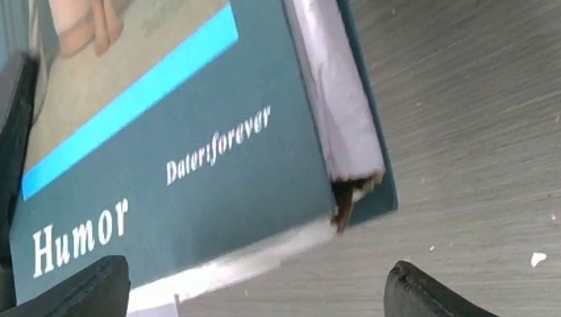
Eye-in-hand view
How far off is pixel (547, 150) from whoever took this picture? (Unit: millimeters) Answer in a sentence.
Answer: The distance between the lens and pixel (547, 150) is 326 millimeters.
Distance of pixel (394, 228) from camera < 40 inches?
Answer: Yes.
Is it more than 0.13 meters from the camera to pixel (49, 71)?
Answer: Yes.
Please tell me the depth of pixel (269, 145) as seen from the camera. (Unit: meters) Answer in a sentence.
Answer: The distance between the lens and pixel (269, 145) is 0.132 meters.
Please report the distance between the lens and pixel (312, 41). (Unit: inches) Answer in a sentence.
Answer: The depth of pixel (312, 41) is 5.0 inches.
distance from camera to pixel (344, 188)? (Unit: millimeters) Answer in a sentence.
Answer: Pixel (344, 188) sits 126 millimeters from the camera.
